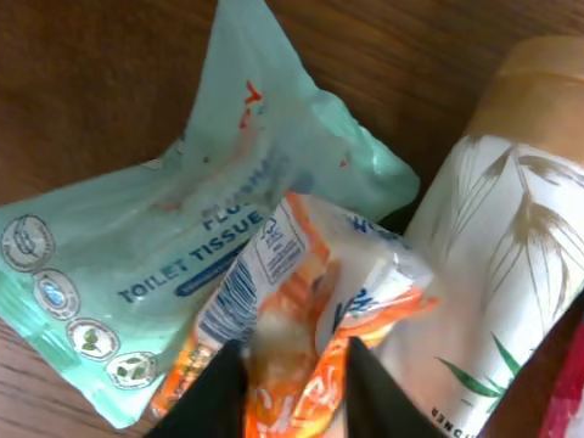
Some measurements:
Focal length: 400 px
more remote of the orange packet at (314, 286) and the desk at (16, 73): desk
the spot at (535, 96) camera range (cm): 9.2
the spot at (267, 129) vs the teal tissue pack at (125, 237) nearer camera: teal tissue pack at (125, 237)
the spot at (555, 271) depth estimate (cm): 8.7
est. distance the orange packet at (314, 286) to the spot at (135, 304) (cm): 4.8
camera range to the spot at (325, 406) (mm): 90
